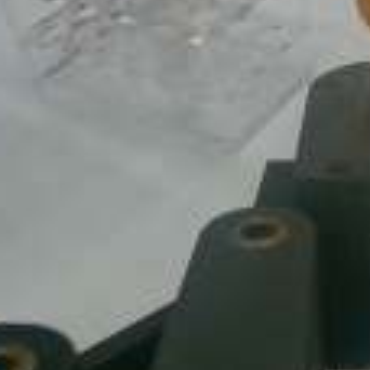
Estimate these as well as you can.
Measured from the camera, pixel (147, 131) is 0.408 m away.
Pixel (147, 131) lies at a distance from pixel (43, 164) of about 0.055 m.
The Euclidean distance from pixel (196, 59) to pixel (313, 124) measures 0.270 m.
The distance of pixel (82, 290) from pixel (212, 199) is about 0.071 m.
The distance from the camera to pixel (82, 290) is 0.334 m.
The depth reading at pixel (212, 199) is 0.356 m.
